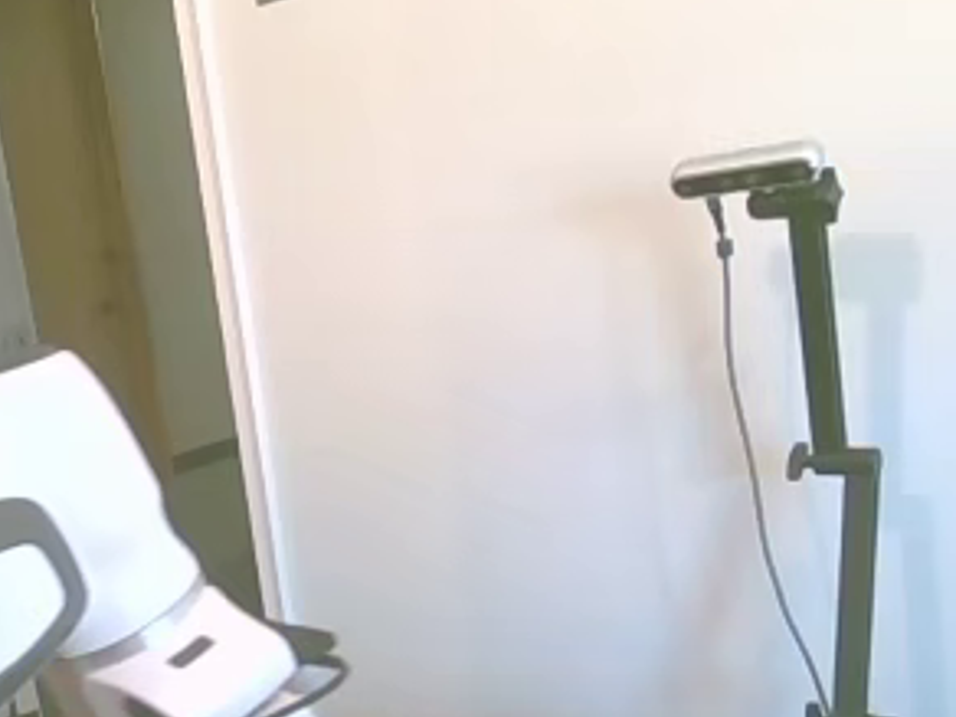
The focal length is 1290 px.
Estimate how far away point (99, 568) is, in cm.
57.3
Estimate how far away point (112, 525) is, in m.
0.57
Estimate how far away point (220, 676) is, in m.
0.57
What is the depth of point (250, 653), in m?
0.58
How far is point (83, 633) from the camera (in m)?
0.58
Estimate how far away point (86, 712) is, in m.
0.60
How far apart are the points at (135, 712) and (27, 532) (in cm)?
10.0
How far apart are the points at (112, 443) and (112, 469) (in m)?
0.01
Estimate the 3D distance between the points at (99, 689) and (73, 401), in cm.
13.1
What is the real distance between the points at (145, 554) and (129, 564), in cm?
1.1
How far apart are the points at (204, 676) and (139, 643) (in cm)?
3.7
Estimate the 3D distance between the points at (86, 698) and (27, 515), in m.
0.10
